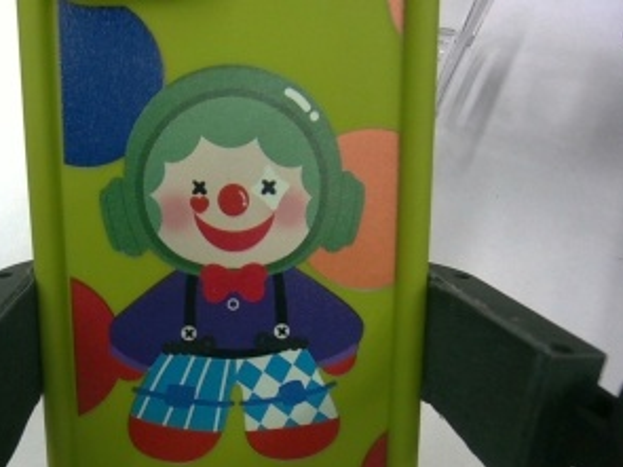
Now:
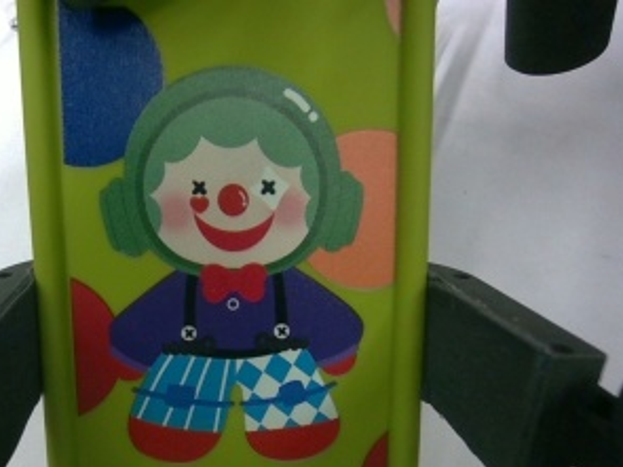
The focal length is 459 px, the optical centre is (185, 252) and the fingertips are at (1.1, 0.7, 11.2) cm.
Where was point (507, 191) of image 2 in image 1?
[534, 198]
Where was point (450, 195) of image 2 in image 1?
[483, 199]
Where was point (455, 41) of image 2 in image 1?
[487, 64]
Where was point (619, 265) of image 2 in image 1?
out of view
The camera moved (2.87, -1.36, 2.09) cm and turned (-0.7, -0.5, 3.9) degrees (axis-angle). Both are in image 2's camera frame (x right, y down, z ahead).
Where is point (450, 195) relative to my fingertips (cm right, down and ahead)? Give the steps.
Same point in image 1: (483, 199)
Lens distortion: small
Without the rotation = (483, 199) rotated by (0.7, 0.5, -3.9) degrees = (485, 173)
Parallax in x = 485 - 450 = 35 px
Pixels from centre = 485 - 185 = 300 px
Depth = (focal length · move right - pixels from centre · move ahead) / parallax = (459 · 2.87 - 300 · 2.09) / 35 = (1317.33 - 627) / 35 = 690.33 / 35 = 19.7 cm
Right of the camera = (x - centre x) · depth / focal length = (450 - 185) · 19.7 / 459 = 11.4 cm
Down from the camera = (y - centre y) · depth / focal length = (195 - 252) · 19.7 / 459 = -2.4 cm
From the fingertips = (right, down, depth) - fingertips = (11.4, -2.4, 19.7) - (1.1, 0.7, 11.2) = (10.3, -3.1, 8.5) cm
Would closing now pinch that exact spot? no
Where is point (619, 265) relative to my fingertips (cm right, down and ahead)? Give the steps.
Same point in image 1: out of view, so can't triangulate
Estimated depth ≈ 16.3 cm
Right of the camera ≈ 15.6 cm
Down from the camera ≈ 0.5 cm
From the fingertips = (right, down, depth) - fingertips = (15.6, 0.5, 16.3) - (1.1, 0.7, 11.2) = (14.5, -0.2, 5.1) cm
Would closing now pinch that exact spot? no
